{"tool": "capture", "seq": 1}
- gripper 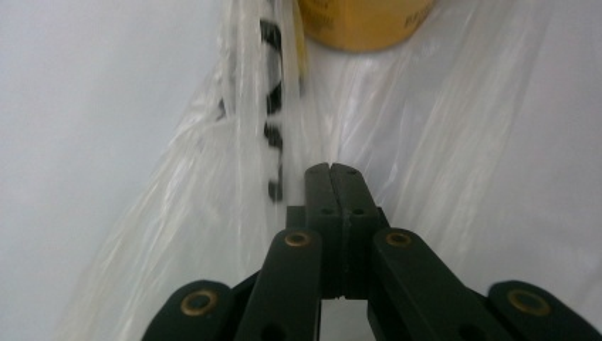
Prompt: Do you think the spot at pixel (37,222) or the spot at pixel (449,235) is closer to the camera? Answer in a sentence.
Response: Pretty sure it's the spot at pixel (449,235).

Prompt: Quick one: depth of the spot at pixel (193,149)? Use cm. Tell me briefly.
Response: About 11 centimeters.

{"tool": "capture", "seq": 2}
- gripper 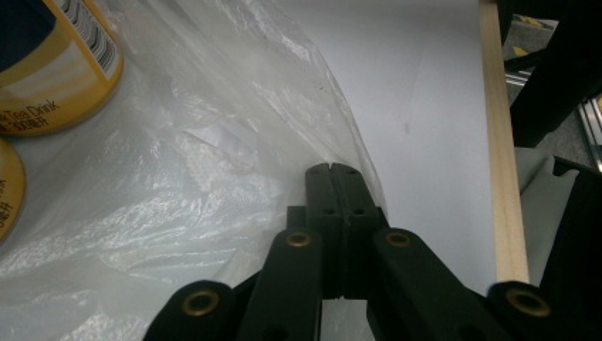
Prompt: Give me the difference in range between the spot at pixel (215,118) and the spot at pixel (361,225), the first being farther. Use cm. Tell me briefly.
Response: Around 4 centimeters, I think.

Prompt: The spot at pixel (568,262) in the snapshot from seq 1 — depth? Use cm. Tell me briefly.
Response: Somewhere near 11 centimeters.

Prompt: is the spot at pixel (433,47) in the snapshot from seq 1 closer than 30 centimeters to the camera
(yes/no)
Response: Yes

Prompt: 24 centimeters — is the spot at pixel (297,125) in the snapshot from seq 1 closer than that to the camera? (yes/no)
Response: Yes

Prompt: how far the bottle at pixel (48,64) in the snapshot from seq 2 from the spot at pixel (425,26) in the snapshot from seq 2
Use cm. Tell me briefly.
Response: Roughly 17 centimeters in a straight line.

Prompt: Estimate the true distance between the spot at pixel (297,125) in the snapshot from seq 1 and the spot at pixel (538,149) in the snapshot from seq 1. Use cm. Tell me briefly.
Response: Best guess: 9 centimeters.

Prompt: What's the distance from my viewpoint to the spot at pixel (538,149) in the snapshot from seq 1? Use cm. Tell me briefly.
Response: About 12 centimeters.

